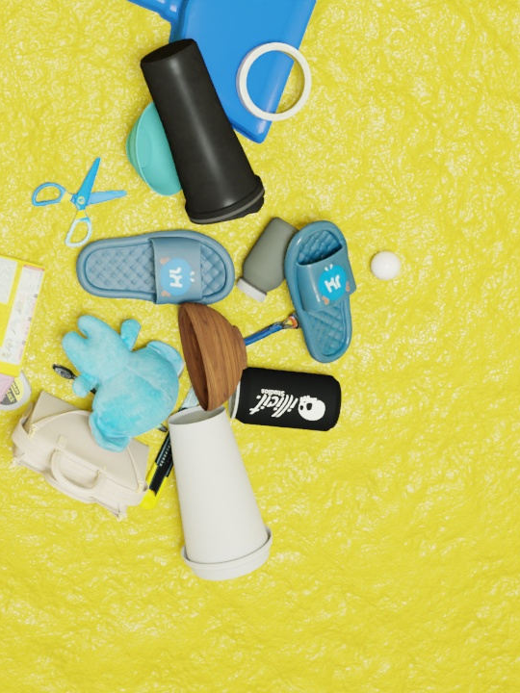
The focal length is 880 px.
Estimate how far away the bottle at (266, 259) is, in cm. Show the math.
Edges: (292, 225), (247, 295)
Actual size across the line of sight: about 11.1 cm
Size in pixels = sqrt((292 - 247)^2 + (295 - 225)^2) = 83 px
Distance from the camera = focal length * actual size / size in pixels = 880 * 11.1 / 83 = 117.7 cm
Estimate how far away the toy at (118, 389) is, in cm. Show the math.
Edges: (124, 320), (123, 450)
Actual size across the line of sight: about 17.4 cm
Size in pixels = sqrt((124 - 123)^2 + (450 - 320)^2) = 130 px
Distance from the camera = focal length * actual size / size in pixels = 880 * 17.4 / 130 = 117.8 cm
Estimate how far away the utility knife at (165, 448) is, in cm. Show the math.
Edges: (192, 388), (144, 508)
Actual size across the line of sight: about 18.5 cm
Size in pixels = sqrt((192 - 144)^2 + (508 - 388)^2) = 129 px
Distance from the camera = focal length * actual size / size in pixels = 880 * 18.5 / 129 = 126.2 cm
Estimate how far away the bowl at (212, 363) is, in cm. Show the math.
Edges: (187, 302), (217, 408)
Actual size across the line of sight: about 14.6 cm
Size in pixels = sqrt((217 - 187)^2 + (408 - 302)^2) = 110 px
Distance from the camera = focal length * actual size / size in pixels = 880 * 14.6 / 110 = 116.8 cm
